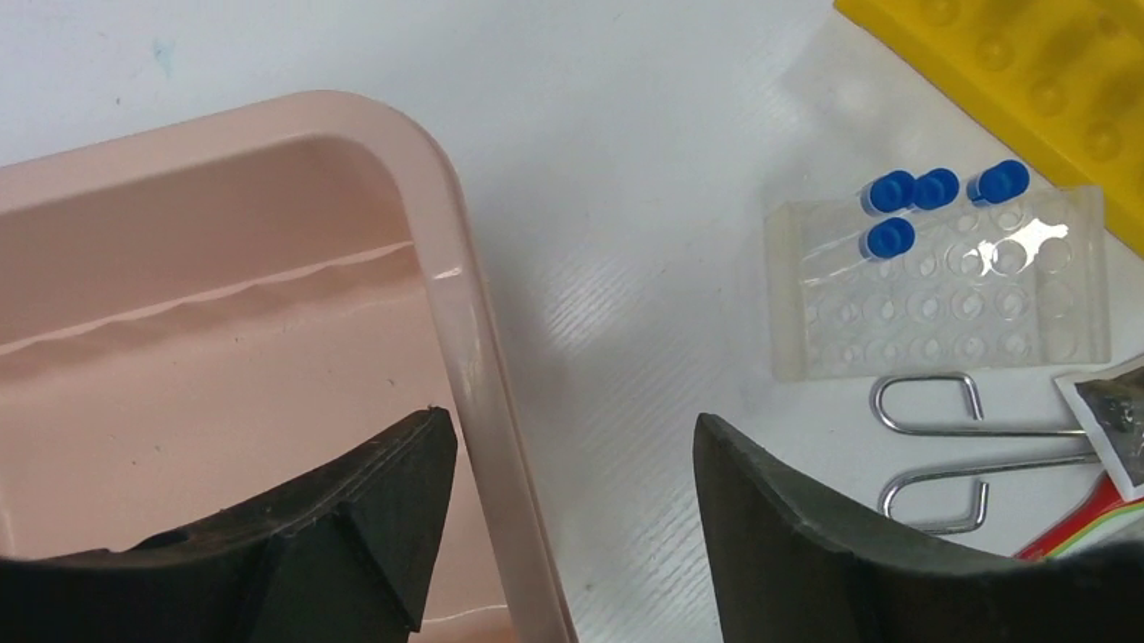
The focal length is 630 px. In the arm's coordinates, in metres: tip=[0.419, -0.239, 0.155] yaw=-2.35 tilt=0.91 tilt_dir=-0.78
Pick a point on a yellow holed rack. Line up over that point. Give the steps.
Yellow holed rack: pixel (1066, 71)
Spot straight below the gripper: (585, 397)
Offset right in the picture ≈ 0.217 m
Offset up in the picture ≈ 0.148 m
Picture right, in the arm's axes = (cos(yaw), sin(yaw)) = (cos(-2.35), sin(-2.35)) = (-0.703, -0.711)
Picture up, in the arm's axes = (-sin(yaw), cos(yaw)) = (0.711, -0.703)
Move = offset right × picture right + offset up × picture up = 0.217 × (-0.703, -0.711) + 0.148 × (0.711, -0.703) = (-0.047, -0.258) m
Target = tip + move = (0.419, -0.239) + (-0.047, -0.258) = (0.372, -0.497) m
Distance to move = √((-0.047)² + (-0.258)²) = 0.262 m
Lined up before moving (within 0.02 m)? 0.262 ≥ 0.02, so no
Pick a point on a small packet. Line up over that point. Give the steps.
Small packet: pixel (1130, 398)
Spot straight below the gripper: (585, 397)
Offset right in the picture ≈ 0.248 m
Offset up in the picture ≈ 0.001 m
Picture right, in the arm's axes = (cos(yaw), sin(yaw)) = (cos(-2.35), sin(-2.35)) = (-0.703, -0.711)
Picture up, in the arm's axes = (-sin(yaw), cos(yaw)) = (0.711, -0.703)
Move = offset right × picture right + offset up × picture up = 0.248 × (-0.703, -0.711) + 0.001 × (0.711, -0.703) = (-0.174, -0.177) m
Target = tip + move = (0.419, -0.239) + (-0.174, -0.177) = (0.245, -0.416) m
Distance to move = √((-0.174)² + (-0.177)²) = 0.248 m
Lined up before moving (within 0.02 m)? 0.248 ≥ 0.02, so no
